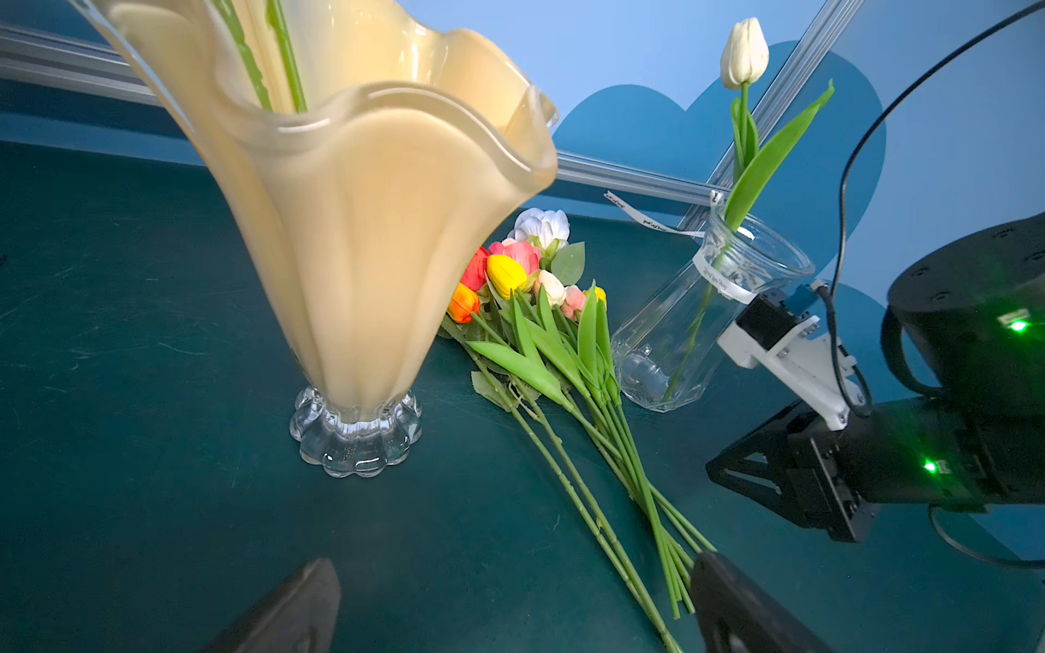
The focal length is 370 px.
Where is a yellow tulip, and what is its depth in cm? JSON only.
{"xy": [506, 273], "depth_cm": 35.0}
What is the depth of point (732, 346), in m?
0.264
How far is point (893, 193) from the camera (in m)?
0.534
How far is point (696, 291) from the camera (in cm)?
31.9
